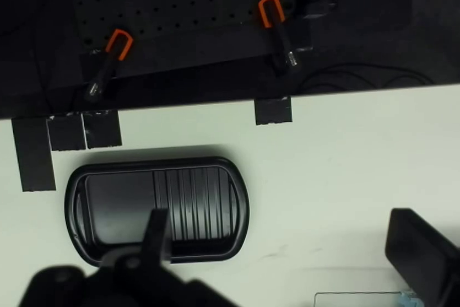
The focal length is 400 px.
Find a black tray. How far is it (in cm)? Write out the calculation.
Position in the image: (194, 186)
Opposite edges: (65, 217), (248, 206)
Apparent span = √((248 − 65)² + (217 − 206)²) = 183 px
Physical span ≈ 26.1 cm
Depth = focal length × physical span / apparent span = 400 × 26.1 / 183 = 57.0 cm
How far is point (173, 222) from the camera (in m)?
0.594
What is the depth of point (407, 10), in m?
0.513
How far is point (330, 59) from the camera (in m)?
1.240
